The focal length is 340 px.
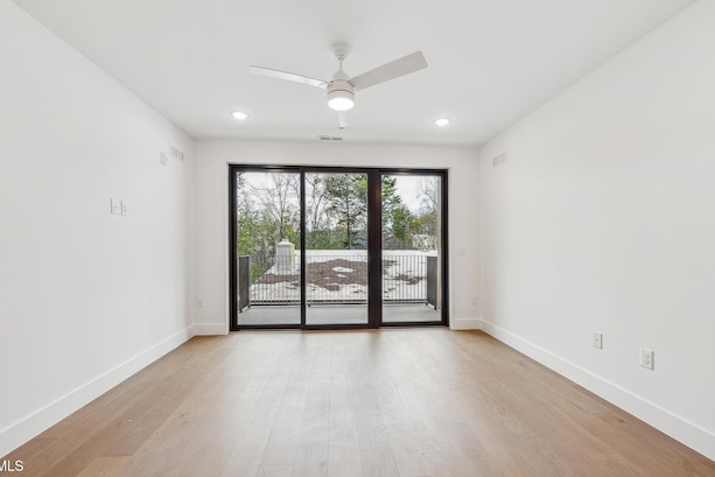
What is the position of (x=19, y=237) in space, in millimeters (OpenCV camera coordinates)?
(-1891, -6, 1907)

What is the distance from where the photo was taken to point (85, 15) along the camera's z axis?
1.99 metres

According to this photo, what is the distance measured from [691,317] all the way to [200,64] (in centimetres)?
355

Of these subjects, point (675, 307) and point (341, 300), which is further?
point (341, 300)

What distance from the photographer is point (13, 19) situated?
6.19ft

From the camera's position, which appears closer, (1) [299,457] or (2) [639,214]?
(1) [299,457]

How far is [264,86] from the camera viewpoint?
2.84 m

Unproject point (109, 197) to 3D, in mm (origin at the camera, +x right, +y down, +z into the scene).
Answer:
(-1939, -318, 2661)

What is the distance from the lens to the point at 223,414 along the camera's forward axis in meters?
2.25

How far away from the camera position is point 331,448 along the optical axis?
1.85 meters

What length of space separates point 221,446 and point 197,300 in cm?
267

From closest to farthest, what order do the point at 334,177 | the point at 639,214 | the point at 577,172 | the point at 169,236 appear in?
the point at 639,214, the point at 577,172, the point at 169,236, the point at 334,177

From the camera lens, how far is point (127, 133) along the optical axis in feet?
9.56

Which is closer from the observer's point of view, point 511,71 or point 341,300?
point 511,71

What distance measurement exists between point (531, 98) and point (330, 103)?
6.42 feet

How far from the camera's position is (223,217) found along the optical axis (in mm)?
4281

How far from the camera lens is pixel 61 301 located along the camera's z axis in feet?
7.20

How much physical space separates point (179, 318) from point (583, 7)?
174 inches

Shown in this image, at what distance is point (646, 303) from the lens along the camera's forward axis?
7.19 feet

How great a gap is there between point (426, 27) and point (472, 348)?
3085 millimetres

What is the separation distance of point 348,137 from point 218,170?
1.68 metres

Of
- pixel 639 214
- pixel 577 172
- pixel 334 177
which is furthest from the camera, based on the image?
pixel 334 177

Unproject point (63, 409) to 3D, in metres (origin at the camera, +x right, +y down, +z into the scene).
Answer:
(-1.89, 1.10, 2.18)
